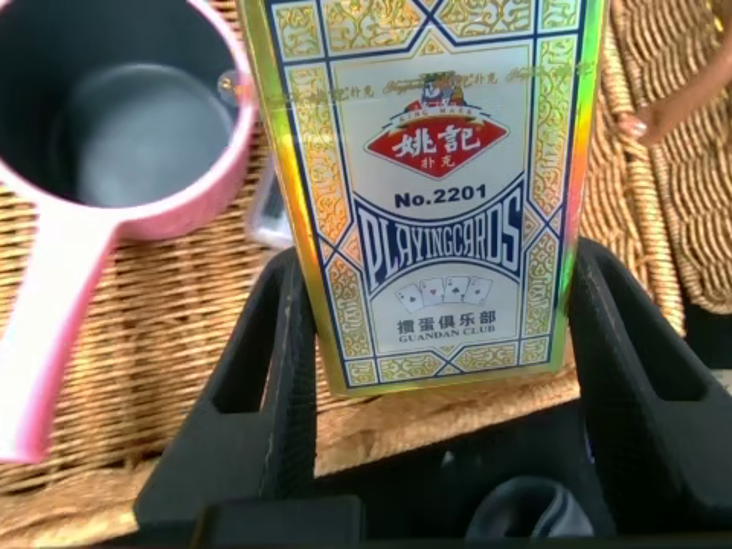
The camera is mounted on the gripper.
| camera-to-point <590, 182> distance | 219 millimeters. |
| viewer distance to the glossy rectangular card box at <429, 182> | 89 millimeters. |
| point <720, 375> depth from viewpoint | 192 millimeters. |
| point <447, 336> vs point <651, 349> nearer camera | Point <651, 349>. |
